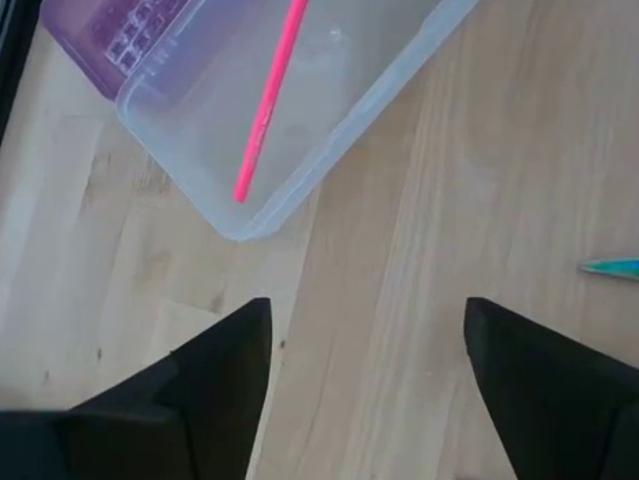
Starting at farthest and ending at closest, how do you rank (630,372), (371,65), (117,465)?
(371,65) > (630,372) > (117,465)

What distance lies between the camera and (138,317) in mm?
292

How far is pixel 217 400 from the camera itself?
71mm

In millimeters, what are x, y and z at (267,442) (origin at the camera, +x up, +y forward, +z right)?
(-111, 244, -29)

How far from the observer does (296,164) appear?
10.44 inches

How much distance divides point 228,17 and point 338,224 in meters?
0.15

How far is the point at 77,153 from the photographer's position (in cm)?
34.0

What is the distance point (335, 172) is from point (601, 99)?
0.448 ft

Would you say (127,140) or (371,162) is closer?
(371,162)

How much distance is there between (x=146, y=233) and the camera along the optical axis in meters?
0.30

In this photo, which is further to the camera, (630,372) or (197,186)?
(197,186)

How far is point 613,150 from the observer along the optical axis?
0.663ft

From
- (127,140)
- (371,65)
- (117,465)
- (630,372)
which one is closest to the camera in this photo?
(117,465)

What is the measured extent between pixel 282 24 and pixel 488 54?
130mm

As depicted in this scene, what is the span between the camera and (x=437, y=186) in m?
0.23

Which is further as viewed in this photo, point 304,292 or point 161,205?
point 161,205

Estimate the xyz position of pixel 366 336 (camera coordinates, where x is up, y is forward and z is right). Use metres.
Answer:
(-0.050, 0.233, 0.024)

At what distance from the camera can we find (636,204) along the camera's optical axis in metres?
0.20

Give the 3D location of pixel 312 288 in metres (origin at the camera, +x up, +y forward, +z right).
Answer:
(-0.027, 0.249, -0.004)

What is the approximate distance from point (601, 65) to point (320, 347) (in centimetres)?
19.9

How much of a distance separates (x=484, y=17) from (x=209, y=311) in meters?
0.23

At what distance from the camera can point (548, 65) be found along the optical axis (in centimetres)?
21.9

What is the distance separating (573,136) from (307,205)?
0.14 metres
